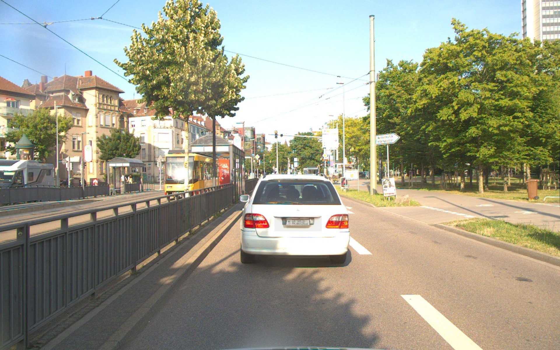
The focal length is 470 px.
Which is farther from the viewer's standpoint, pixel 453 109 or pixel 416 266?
pixel 453 109

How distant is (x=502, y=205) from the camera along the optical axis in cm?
1880

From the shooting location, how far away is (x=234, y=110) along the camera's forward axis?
530 inches

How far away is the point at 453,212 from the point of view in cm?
1695

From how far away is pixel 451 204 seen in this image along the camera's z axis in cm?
2072

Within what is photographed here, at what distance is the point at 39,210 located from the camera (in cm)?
2176

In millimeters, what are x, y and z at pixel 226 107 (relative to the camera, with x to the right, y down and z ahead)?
(-1628, -1731, 13187)

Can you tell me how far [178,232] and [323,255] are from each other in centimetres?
364

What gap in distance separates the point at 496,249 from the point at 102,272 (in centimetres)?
758

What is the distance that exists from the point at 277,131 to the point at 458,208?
3436cm

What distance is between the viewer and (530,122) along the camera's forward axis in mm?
27103

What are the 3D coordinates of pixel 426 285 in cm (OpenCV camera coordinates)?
(194, 147, 645)

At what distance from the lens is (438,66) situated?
30.4 metres

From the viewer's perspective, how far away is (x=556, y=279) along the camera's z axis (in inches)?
269

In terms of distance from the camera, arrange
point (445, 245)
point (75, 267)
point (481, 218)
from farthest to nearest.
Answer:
point (481, 218)
point (445, 245)
point (75, 267)

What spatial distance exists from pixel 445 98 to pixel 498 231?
1830 centimetres

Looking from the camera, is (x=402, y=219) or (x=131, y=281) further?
(x=402, y=219)

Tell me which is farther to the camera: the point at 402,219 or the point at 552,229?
the point at 402,219

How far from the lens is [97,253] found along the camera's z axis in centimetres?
514

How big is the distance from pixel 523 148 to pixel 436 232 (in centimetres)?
1709

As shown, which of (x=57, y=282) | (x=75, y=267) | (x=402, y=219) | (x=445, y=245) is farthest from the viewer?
(x=402, y=219)

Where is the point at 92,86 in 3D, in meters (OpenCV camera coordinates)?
(-32.04, -13.57, 78.42)

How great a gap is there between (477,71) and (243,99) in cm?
2389
